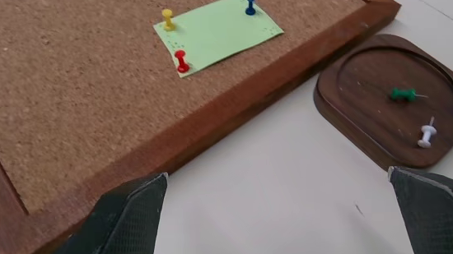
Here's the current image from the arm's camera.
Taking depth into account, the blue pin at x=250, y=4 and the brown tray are 120 mm apart.
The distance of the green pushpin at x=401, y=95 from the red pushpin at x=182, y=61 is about 139 mm.
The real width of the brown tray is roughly 89 mm.
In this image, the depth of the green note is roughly 223 mm.
